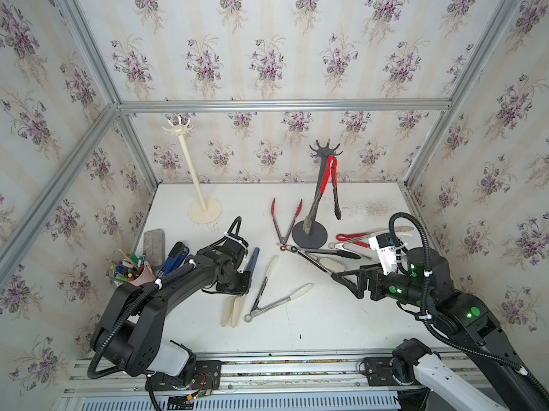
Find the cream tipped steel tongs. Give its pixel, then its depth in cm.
(255, 310), 84.5 cm
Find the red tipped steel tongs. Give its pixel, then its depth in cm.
(282, 239), 102.5 cm
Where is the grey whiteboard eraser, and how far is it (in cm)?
(153, 241), 99.6 cm
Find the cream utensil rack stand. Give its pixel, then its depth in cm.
(202, 210), 112.1 cm
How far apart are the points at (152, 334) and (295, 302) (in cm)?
53.2
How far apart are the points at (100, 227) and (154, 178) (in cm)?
37.5
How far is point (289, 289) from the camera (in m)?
0.898
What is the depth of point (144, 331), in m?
0.423
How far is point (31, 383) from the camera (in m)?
0.632
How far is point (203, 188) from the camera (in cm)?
125.9
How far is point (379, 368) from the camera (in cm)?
75.1
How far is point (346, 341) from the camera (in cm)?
81.5
